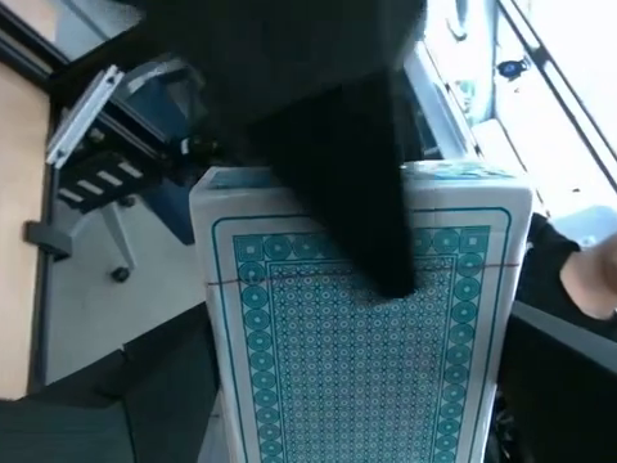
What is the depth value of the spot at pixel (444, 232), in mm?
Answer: 80 millimeters
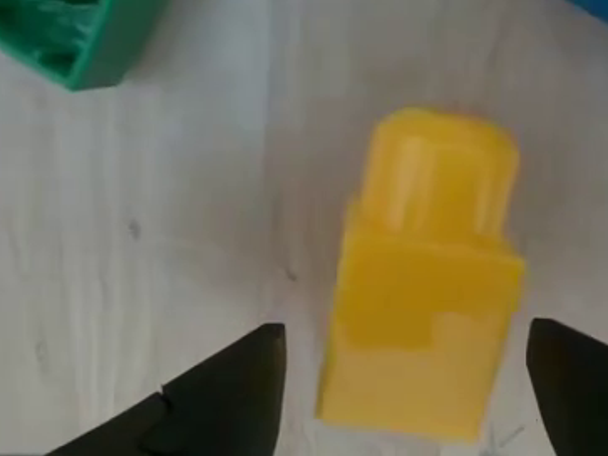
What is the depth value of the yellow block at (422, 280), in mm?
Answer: 87 millimeters
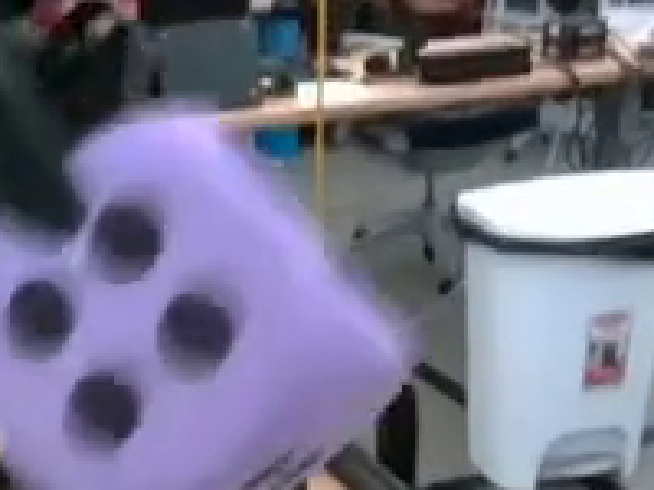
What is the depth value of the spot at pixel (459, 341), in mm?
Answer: 3034 millimeters
